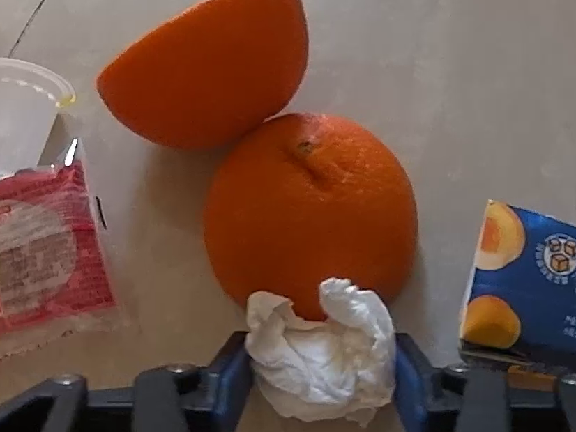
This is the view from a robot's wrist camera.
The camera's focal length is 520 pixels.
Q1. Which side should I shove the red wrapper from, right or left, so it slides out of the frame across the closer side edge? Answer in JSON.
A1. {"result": "right"}

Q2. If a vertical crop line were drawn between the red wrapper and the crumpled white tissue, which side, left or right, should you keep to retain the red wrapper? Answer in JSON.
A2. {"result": "left"}

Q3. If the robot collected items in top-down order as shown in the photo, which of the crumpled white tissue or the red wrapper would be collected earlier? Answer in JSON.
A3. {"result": "the red wrapper"}

